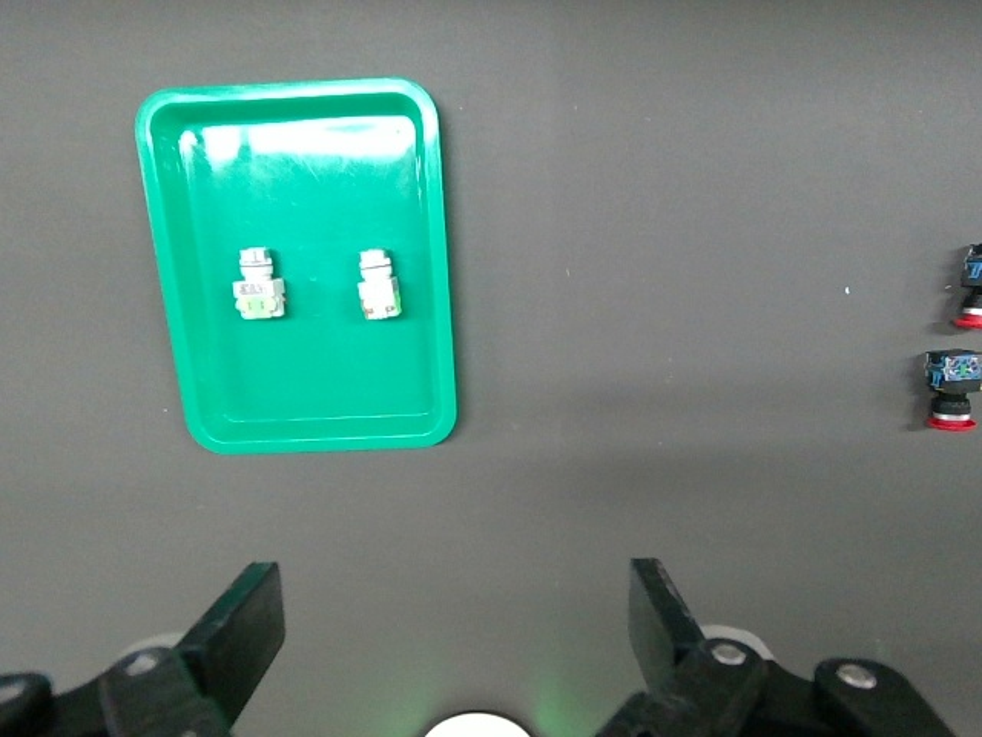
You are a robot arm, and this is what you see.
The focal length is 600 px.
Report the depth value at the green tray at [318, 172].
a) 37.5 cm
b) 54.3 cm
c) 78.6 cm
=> b) 54.3 cm
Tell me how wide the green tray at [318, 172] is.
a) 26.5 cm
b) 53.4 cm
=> a) 26.5 cm
